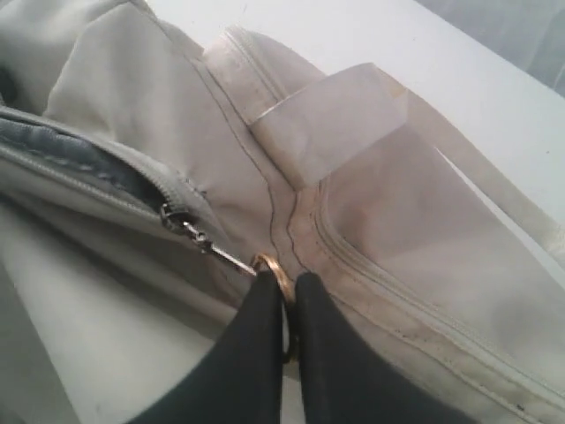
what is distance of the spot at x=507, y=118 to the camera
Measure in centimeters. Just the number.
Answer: 41.3
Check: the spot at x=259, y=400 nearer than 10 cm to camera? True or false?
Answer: True.
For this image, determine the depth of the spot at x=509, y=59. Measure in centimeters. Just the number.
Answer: 52.1
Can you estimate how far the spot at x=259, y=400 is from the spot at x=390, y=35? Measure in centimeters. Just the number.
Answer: 47.8
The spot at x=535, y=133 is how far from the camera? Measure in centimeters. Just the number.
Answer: 40.2
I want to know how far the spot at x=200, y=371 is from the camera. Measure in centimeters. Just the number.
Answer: 7.4
